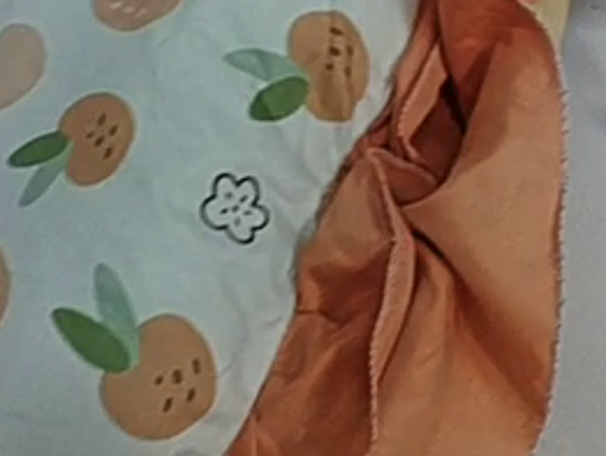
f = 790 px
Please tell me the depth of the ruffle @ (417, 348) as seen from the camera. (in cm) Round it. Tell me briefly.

Roughly 23 cm.

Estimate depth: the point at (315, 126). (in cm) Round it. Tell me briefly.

25 cm or so.

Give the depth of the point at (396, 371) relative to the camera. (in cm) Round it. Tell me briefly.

Roughly 23 cm from the viewpoint.

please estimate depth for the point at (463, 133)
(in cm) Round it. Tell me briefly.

About 26 cm.

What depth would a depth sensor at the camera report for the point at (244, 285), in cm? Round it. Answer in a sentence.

The point at (244, 285) sits about 24 cm away.

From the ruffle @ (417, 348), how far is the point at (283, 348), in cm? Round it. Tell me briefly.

Straight line: 4 cm.

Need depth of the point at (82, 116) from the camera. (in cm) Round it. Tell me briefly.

25 cm.

